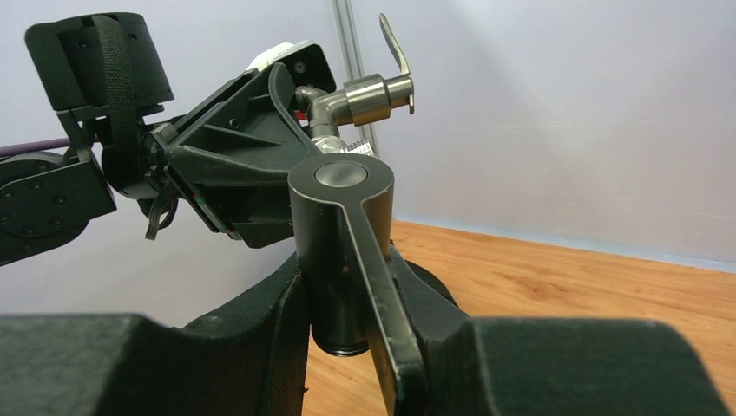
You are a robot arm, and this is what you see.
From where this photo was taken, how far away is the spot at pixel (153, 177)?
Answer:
23.6 cm
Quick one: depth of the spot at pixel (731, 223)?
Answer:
55.5 cm
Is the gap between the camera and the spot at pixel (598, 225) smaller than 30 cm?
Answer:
no
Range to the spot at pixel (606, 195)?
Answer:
65.1 cm
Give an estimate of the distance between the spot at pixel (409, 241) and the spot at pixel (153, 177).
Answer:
68.4 cm
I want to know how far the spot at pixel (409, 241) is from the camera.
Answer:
86.9 cm
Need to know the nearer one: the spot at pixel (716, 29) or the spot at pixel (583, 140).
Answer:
the spot at pixel (716, 29)
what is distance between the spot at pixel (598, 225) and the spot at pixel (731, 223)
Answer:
17.3 cm
